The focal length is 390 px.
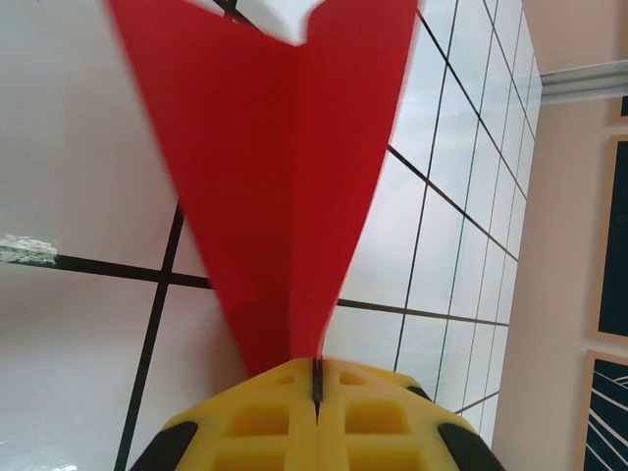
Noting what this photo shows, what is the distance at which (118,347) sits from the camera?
12.1 centimetres

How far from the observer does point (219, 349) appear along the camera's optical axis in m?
0.153

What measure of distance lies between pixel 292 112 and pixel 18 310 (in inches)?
4.49

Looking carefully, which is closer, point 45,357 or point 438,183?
point 45,357

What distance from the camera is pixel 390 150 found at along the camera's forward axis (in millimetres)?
247

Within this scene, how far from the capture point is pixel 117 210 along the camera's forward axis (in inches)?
4.60

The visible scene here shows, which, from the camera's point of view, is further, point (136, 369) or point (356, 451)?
point (136, 369)

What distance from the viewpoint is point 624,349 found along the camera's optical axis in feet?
1.848

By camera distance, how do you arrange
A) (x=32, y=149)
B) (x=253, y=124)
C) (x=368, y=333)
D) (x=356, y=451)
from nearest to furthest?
(x=356, y=451) → (x=32, y=149) → (x=253, y=124) → (x=368, y=333)

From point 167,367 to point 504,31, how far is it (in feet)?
1.605

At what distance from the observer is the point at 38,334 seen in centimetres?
10.3

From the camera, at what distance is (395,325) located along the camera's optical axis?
277mm

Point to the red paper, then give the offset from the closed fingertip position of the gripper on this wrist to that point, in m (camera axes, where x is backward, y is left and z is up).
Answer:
(285,186), offset (-0.066, 0.013, 0.055)

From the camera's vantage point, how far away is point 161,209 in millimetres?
128

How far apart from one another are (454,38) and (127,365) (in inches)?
13.11

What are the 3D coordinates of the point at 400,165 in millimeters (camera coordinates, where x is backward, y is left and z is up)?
(-260, -59, 49)

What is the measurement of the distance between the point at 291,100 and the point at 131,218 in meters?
0.078

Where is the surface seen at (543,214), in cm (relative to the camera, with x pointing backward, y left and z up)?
(-65.1, -39.0, 4.0)
